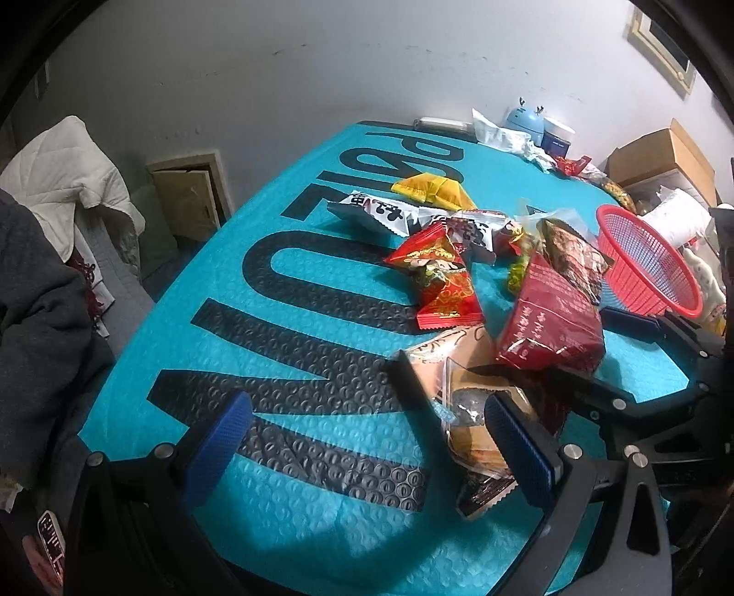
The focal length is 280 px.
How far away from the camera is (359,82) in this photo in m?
0.470

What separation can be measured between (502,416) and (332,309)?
0.130 m

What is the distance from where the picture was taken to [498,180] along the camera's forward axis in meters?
0.345

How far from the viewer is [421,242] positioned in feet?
0.632

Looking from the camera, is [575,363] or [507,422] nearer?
[507,422]

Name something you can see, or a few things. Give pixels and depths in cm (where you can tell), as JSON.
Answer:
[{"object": "yellow packet", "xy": [431, 190], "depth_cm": 24.5}, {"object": "white plush toy", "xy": [707, 279]}, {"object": "small red packet", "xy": [441, 279], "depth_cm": 17.7}, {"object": "tan biscuit pack", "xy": [464, 404], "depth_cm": 13.0}, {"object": "teal mat", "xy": [275, 527], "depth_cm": 10.3}]

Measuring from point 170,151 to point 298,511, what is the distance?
41.46 inches

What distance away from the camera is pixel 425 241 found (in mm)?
193

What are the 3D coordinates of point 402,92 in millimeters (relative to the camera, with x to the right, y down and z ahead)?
(81, -470, 472)

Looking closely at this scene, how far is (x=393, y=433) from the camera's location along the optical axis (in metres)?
0.141

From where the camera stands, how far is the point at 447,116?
49.0cm

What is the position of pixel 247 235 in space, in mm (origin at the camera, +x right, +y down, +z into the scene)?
(-106, -67, 233)

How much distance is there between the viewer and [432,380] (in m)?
0.138

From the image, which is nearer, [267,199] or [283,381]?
[283,381]

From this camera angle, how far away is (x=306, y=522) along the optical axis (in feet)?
0.349

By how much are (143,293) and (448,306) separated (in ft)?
1.990

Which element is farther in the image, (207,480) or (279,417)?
(279,417)

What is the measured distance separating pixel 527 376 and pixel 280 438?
138 millimetres
